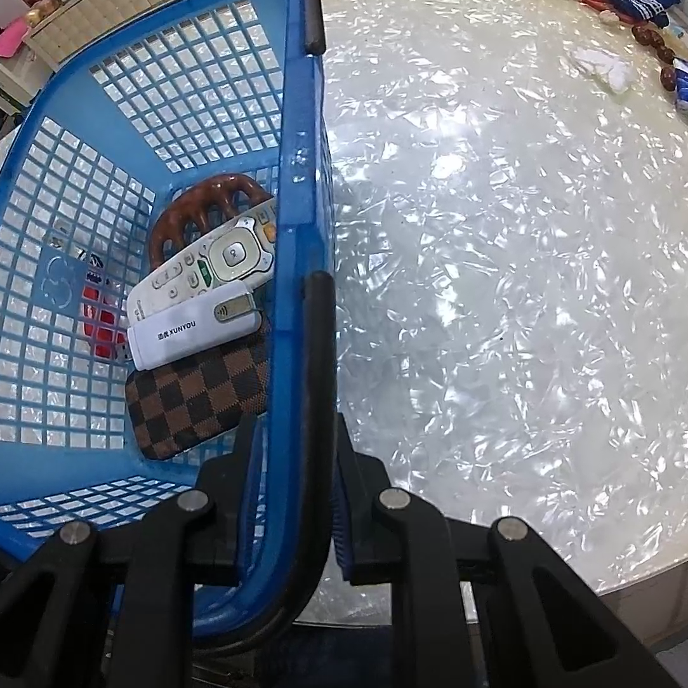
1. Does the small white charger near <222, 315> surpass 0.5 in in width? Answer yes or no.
yes
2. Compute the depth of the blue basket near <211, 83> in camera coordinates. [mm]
222 mm, roughly.
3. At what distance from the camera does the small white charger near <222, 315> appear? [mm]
I'd say 217 mm.
